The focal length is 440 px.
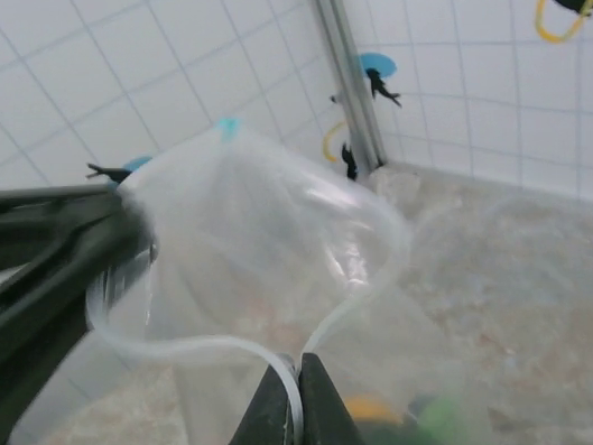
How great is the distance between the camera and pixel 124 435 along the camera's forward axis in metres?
0.490

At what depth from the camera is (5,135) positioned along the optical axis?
47.0cm

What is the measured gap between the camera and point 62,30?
47.5 centimetres

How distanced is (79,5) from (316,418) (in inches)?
21.75

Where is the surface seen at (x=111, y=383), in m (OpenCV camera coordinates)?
(-0.241, 0.210, 0.564)

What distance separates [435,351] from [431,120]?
0.375 metres

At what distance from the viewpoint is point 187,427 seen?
1.513ft

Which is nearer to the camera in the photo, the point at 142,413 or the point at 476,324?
the point at 476,324

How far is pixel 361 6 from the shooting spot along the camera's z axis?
2.068ft

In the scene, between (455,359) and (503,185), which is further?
(503,185)

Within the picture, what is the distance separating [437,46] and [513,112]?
131 mm

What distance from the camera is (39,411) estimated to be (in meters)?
0.572

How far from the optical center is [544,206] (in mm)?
543

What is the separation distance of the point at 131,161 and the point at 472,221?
1.464 ft

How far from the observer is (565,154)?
21.01 inches

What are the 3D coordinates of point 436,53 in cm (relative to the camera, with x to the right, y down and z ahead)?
(18.7, -22.6, 58.4)

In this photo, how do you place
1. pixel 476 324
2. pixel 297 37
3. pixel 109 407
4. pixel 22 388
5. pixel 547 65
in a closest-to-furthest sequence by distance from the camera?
pixel 22 388
pixel 476 324
pixel 547 65
pixel 109 407
pixel 297 37

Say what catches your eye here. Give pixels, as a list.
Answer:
- zipper (184, 345)
